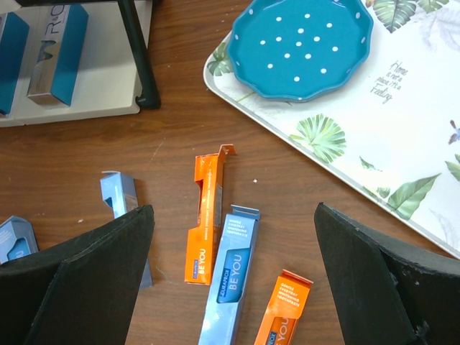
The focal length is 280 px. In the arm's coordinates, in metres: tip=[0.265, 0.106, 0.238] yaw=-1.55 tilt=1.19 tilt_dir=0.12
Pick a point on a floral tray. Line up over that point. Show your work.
Floral tray: pixel (373, 159)
Going straight down, the gripper lands at: (277, 242)
Offset right in the image ≈ 0.124 m
Offset up in the image ≈ 0.096 m
Image right, in the arm's axes = (cos(yaw), sin(yaw)) = (cos(-1.55), sin(-1.55)) = (0.021, -1.000)
Image up, in the arm's axes = (-sin(yaw), cos(yaw)) = (1.000, 0.021)
Move = offset right × image right + offset up × image up = 0.124 × (0.021, -1.000) + 0.096 × (1.000, 0.021) = (0.099, -0.122) m
New position = tip + move = (0.265, 0.106) + (0.099, -0.122) = (0.364, -0.016) m
Length of the move = √(0.099² + (-0.122)²) = 0.157 m
Lined up to begin with (within 0.02 m)? 0.157 ≥ 0.02, so no
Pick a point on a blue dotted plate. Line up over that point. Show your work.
Blue dotted plate: pixel (301, 43)
Going straight down, the gripper lands at: (277, 242)
Offset right in the image ≈ 0.050 m
Offset up in the image ≈ 0.271 m
Image right, in the arm's axes = (cos(yaw), sin(yaw)) = (cos(-1.55), sin(-1.55)) = (0.021, -1.000)
Image up, in the arm's axes = (-sin(yaw), cos(yaw)) = (1.000, 0.021)
Move = offset right × image right + offset up × image up = 0.050 × (0.021, -1.000) + 0.271 × (1.000, 0.021) = (0.272, -0.044) m
New position = tip + move = (0.265, 0.106) + (0.272, -0.044) = (0.537, 0.062) m
Length of the move = √(0.272² + (-0.044)²) = 0.276 m
Lined up to begin with (within 0.02 m)? 0.276 ≥ 0.02, so no
